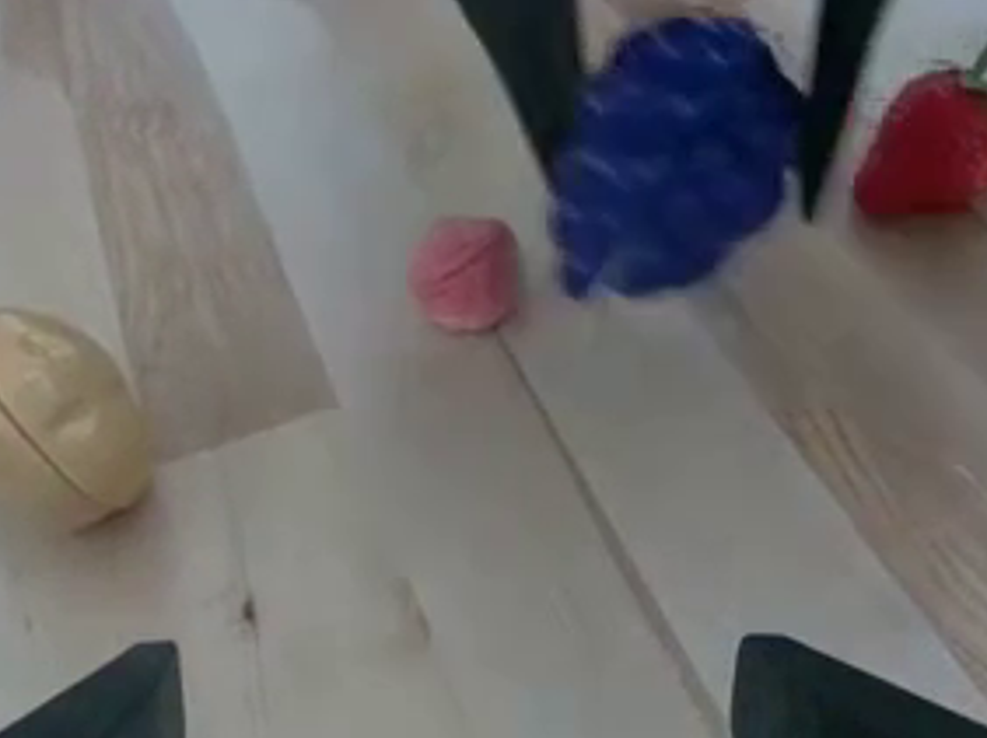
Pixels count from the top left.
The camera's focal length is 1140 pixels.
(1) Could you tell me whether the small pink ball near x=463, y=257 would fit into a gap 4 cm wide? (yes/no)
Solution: yes
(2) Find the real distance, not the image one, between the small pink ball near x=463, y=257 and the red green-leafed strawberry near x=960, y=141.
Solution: ~12.0 cm
